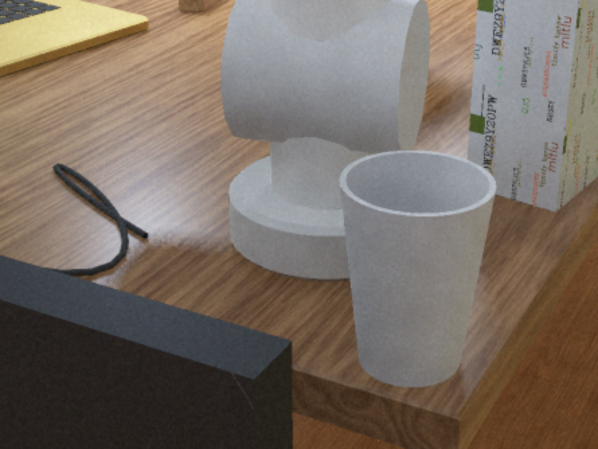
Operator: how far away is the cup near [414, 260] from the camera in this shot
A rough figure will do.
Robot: 484 millimeters
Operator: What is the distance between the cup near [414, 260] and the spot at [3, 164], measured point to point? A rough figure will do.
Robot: 381 millimeters
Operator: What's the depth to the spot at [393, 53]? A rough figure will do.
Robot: 563 millimeters
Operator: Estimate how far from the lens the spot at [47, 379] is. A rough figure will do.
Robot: 320 millimeters
